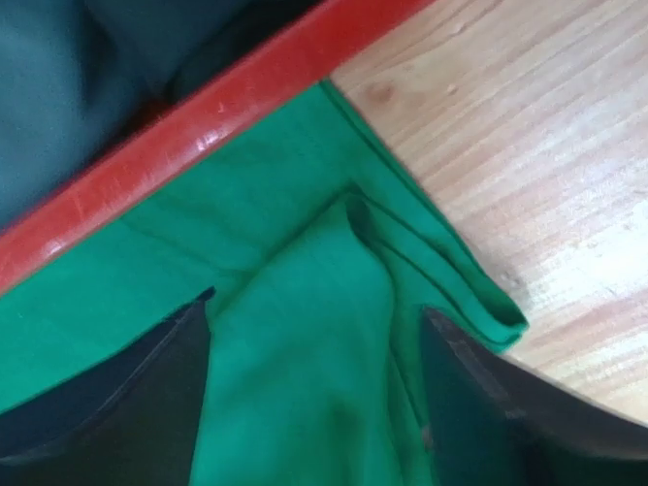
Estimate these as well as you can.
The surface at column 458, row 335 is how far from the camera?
About 0.117 m
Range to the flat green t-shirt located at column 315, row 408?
About 0.261 m
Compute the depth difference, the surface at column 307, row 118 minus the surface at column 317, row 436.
About -0.038 m
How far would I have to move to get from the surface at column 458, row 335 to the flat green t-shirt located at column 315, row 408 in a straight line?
About 0.156 m
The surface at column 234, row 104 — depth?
About 0.154 m
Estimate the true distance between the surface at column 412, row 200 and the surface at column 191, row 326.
About 0.122 m
